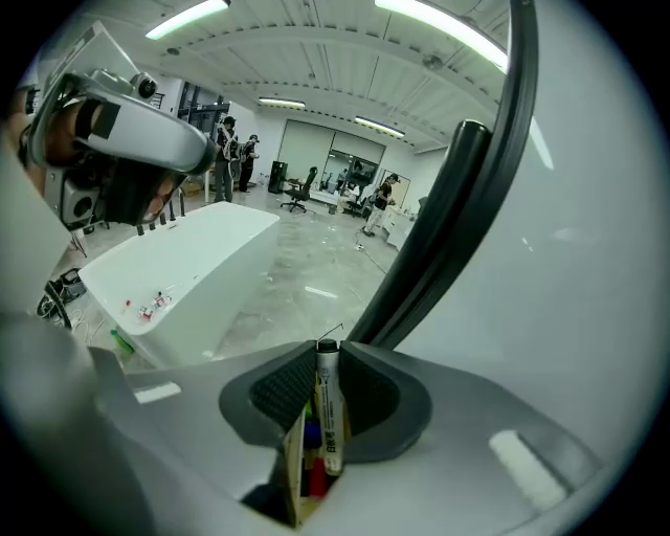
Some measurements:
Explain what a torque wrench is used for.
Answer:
It is used to tighten a bolt or nut to a specific torque.
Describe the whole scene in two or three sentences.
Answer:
A gripper holds a whiteboard marker in the foreground, with a white bathtub to the left that has a few small red and white items in it. Behind it is a large, bright room with a shiny floor, a black office chair and several people standing around. Long lights hang from a white ceiling, and another mechanical device is visible at the upper left.
Compute the depth of the spot at 245,228 in camera coordinates. (in feet)
Answer:
4
Seen from the camera, which is farther off, the marker at 330,411 or the spot at 275,290?
Answer:
spot at 275,290
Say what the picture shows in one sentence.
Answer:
A fisheye view shows a gripper holding a marker in a large white room with a bathtub and several people in the background.
Depth estimate for the spot at 264,273, please. (in feet)
Answer:
5
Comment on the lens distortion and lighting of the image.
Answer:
Strong fisheye distortion with dark corners; brightly lit.
